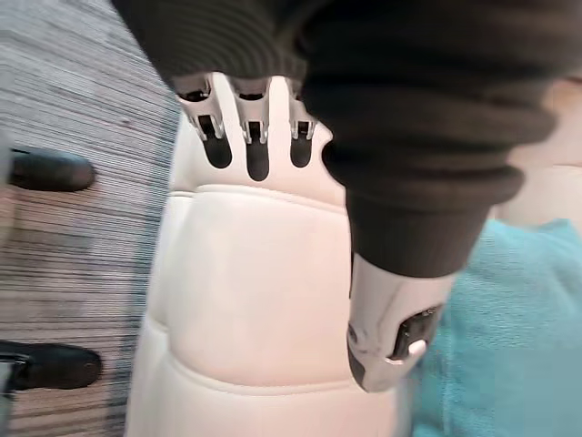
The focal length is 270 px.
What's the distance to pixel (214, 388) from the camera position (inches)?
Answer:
approximately 10.5 in
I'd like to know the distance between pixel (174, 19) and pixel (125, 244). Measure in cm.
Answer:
approximately 56.5 cm
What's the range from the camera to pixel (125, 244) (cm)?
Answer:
approximately 53.3 cm
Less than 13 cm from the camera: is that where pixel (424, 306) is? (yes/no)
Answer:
yes
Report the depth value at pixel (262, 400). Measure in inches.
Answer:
approximately 10.1 in
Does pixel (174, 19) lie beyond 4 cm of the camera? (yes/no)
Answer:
yes
